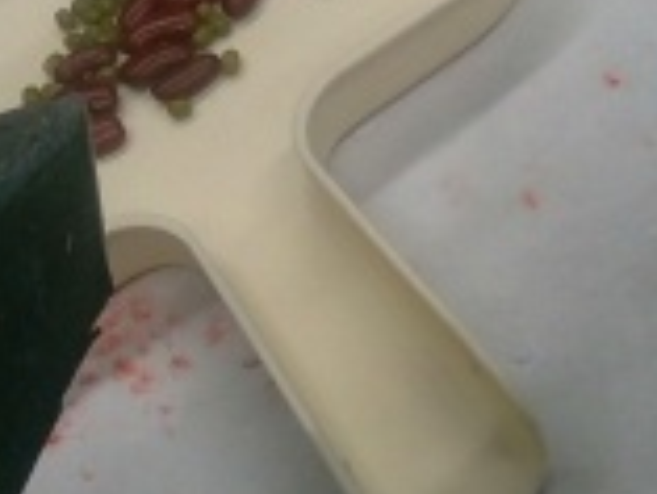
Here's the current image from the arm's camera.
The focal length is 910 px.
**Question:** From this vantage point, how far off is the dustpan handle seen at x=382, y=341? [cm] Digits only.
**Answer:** 15.0

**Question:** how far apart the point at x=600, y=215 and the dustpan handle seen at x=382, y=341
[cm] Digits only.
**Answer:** 4.2

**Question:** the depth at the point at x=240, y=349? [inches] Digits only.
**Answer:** 6.2

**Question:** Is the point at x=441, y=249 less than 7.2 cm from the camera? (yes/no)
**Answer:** no

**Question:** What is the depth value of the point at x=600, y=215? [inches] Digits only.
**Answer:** 5.9

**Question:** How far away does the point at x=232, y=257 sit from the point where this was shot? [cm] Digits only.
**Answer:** 16.6

